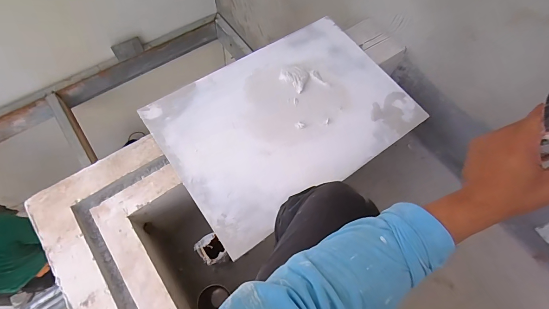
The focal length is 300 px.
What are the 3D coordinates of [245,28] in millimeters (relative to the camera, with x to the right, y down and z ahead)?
(-162, -696, 1635)

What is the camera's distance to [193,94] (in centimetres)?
72.8

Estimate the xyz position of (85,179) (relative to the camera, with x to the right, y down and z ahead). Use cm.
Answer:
(-40.6, 5.4, 63.9)

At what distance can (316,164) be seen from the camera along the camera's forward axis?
67.9 cm

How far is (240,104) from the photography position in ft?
2.383

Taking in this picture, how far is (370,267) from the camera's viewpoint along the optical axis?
0.295 meters

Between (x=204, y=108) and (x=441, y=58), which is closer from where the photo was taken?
(x=204, y=108)

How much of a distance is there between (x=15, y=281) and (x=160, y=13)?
1786mm

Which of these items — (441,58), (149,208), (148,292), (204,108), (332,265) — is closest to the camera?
(332,265)

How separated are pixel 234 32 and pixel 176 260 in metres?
1.376

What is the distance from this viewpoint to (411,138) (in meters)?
0.997

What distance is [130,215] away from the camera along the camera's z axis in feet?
2.000

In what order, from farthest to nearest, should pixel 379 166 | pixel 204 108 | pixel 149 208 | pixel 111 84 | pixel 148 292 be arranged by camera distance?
pixel 111 84 > pixel 379 166 > pixel 204 108 > pixel 149 208 > pixel 148 292

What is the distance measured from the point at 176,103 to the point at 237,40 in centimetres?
115.5

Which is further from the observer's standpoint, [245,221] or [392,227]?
[245,221]

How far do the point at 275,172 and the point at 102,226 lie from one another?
0.369m

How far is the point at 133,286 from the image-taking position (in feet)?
1.829

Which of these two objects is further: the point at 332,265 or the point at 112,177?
the point at 112,177

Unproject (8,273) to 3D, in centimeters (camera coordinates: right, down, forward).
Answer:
(-135.7, 60.4, 151.3)

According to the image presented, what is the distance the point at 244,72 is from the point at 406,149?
0.607m

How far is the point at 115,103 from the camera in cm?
180.8

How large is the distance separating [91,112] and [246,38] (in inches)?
37.72

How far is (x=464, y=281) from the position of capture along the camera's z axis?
0.850 meters
